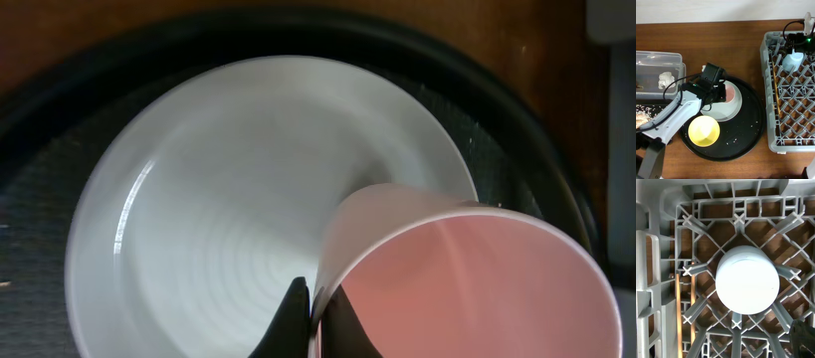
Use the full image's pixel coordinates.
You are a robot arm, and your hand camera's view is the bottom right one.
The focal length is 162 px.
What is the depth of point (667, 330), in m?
0.229
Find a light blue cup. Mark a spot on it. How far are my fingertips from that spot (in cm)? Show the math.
Where the fingertips would meet: pixel (708, 327), depth ~ 9.5 cm
Light blue cup: pixel (747, 280), depth ~ 14.3 cm
Ahead = object depth - fingertip depth = 14.3 - 9.5 = 4.8 cm
Right of the fingertips ~ 3.4 cm
Down from the fingertips ~ -2.4 cm
Total distance = sqrt(ahead**2 + right**2 + down**2) = sqrt(4.8**2 + 3.4**2 + (-2.4)**2) = 6.4 cm
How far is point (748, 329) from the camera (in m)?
0.239
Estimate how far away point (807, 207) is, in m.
0.223
